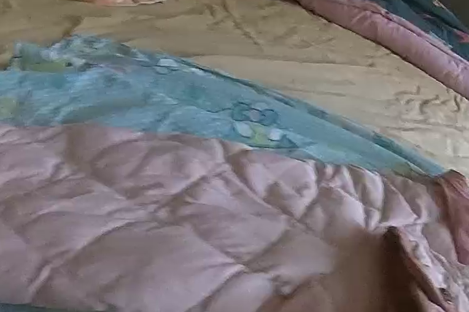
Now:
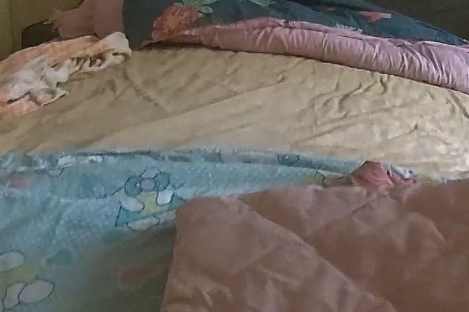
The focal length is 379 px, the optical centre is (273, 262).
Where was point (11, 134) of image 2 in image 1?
[104, 20]
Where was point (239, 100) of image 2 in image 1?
[334, 69]
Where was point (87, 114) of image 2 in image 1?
[186, 28]
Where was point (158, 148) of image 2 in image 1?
[261, 84]
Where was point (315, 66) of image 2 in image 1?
[399, 63]
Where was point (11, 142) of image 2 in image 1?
[103, 27]
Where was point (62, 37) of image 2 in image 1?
out of view
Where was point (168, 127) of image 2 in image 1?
[269, 69]
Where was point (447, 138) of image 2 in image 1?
out of view
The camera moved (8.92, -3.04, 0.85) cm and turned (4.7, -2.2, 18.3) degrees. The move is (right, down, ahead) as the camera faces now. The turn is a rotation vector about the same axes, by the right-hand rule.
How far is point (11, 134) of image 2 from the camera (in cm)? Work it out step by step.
In image 1: (104, 20)
Lens distortion: too large to triangulate
Estimated depth: about 51.0 cm
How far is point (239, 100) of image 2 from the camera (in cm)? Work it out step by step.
In image 1: (334, 69)
Lens distortion: too large to triangulate
Estimated depth: about 64.9 cm
